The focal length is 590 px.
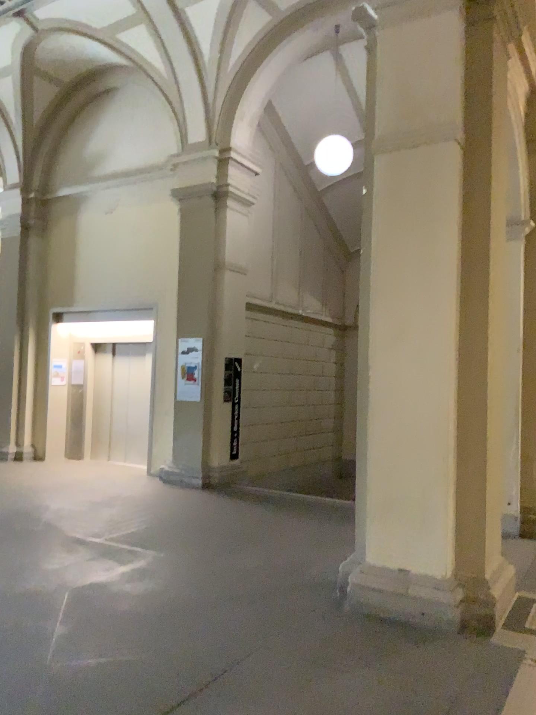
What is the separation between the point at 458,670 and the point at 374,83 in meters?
3.85

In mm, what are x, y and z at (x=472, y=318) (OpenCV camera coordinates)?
(1340, -245, 3934)

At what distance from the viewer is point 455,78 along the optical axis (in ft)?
13.0

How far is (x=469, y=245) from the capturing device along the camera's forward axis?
3924 millimetres

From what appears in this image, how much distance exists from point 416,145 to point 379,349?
139 centimetres

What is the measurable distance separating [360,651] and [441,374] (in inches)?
67.9

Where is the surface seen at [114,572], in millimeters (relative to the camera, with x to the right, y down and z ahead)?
(-1165, 1634, 4480)

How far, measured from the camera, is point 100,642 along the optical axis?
3.32 metres

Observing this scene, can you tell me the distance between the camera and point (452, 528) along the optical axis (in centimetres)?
388

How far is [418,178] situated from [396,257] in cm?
53

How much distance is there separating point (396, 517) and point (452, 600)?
1.97 ft

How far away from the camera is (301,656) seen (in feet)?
10.7

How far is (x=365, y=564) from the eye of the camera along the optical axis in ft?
13.3

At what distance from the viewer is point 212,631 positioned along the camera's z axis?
3521 millimetres

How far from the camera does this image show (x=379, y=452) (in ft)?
13.4

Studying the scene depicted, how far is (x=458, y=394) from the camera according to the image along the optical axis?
390 centimetres

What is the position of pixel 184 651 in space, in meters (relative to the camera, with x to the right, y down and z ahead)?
(-0.46, 1.62, 3.26)
